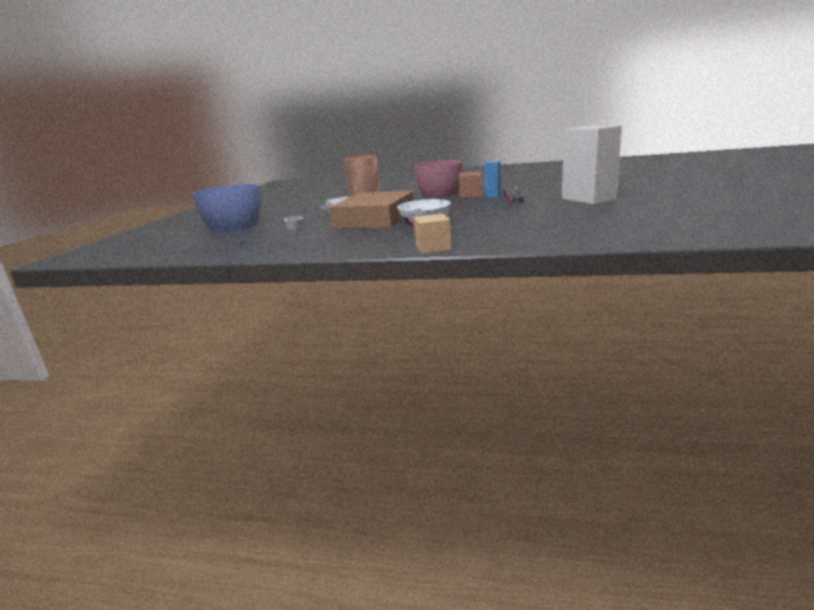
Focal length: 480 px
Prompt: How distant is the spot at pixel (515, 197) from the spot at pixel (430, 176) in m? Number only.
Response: 0.205

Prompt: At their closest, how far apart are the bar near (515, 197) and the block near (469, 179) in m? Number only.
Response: 0.043

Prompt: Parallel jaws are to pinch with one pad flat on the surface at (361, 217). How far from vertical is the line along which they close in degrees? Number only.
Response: 90

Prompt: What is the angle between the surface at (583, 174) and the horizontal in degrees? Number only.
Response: 90

